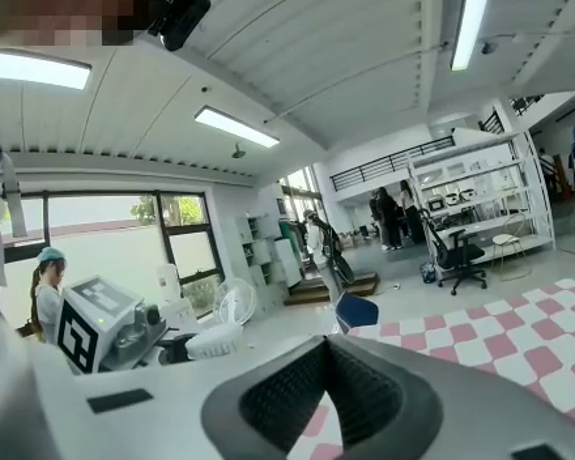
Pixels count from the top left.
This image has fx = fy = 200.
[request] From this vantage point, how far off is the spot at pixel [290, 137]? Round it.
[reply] Around 329 centimeters.
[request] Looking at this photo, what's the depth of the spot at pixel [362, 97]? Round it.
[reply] The camera is 243 centimeters from the spot at pixel [362, 97].
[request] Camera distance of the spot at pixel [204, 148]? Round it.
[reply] Roughly 298 centimeters.
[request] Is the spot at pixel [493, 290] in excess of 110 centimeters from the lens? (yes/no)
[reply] Yes
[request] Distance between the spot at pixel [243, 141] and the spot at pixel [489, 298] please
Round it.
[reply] It's about 394 centimeters.
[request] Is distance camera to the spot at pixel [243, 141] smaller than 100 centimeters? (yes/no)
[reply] No
